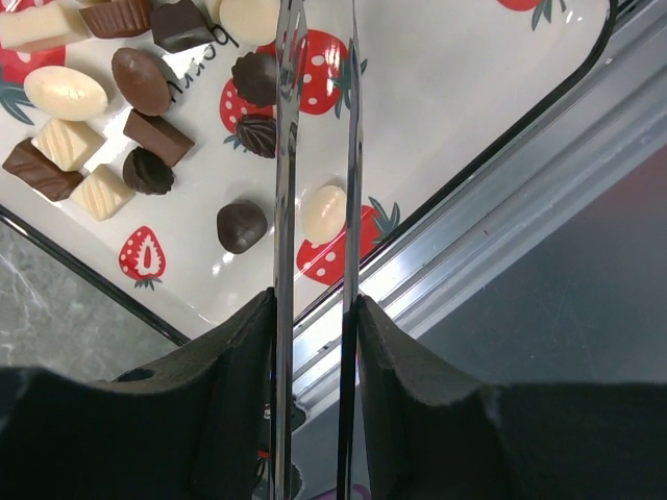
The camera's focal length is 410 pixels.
Not the pixel distance, the real one: how far is pixel (635, 35) from pixel (663, 161)?
9.2 cm
What's the distance from my viewpoint to the strawberry-print tray at (469, 94)?
25.4 cm
Any idea how far the strawberry-print tray at (469, 94) is from pixel (102, 176)?
23.1 cm
Out of pixel (398, 451) and pixel (362, 106), which one is the farther away?
pixel (362, 106)
Along the viewing direction, how far away is pixel (296, 325)?
30.8 cm
pixel (663, 161) or pixel (102, 176) nearer to camera
pixel (102, 176)
